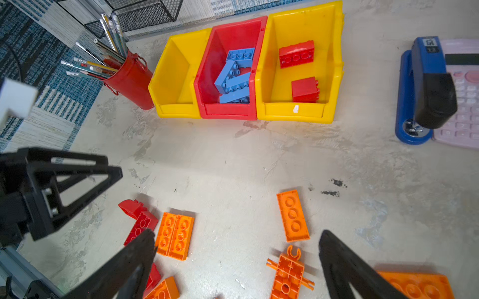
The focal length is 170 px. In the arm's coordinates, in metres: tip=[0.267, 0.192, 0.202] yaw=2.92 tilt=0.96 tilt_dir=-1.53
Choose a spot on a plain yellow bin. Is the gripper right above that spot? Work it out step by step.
Plain yellow bin: at (315, 23)
Where the gripper would land: (278, 236)
Gap right in the picture ≈ 0.107 m
Gap up in the picture ≈ 0.315 m
Picture right, in the arm's axes = (cos(yaw), sin(yaw)) = (cos(2.92), sin(2.92)) = (-0.976, 0.220)
Picture up, in the arm's axes = (-sin(yaw), cos(yaw)) = (-0.220, -0.976)
Move = gap right × picture right + gap up × picture up = 0.107 × (-0.976, 0.220) + 0.315 × (-0.220, -0.976) = (-0.174, -0.284) m
Goal = tip + move = (0.267, 0.192) + (-0.174, -0.284) = (0.093, -0.092) m
Length of the move = √((-0.174)² + (-0.284)²) = 0.333 m
Lined up (within 0.02 m)? 0.333 ≥ 0.02, so no
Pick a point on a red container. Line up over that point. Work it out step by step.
Red container: at (242, 34)
Where the gripper would land: (278, 236)
Gap right in the picture ≈ -0.027 m
Gap up in the picture ≈ 0.355 m
Picture right, in the arm's axes = (cos(yaw), sin(yaw)) = (cos(2.92), sin(2.92)) = (-0.976, 0.220)
Picture up, in the arm's axes = (-sin(yaw), cos(yaw)) = (-0.220, -0.976)
Move = gap right × picture right + gap up × picture up = -0.027 × (-0.976, 0.220) + 0.355 × (-0.220, -0.976) = (-0.052, -0.352) m
Goal = tip + move = (0.267, 0.192) + (-0.052, -0.352) = (0.215, -0.160) m
Length of the move = √((-0.052)² + (-0.352)²) = 0.356 m
Already lined up (within 0.02 m)? 0.356 ≥ 0.02, so no
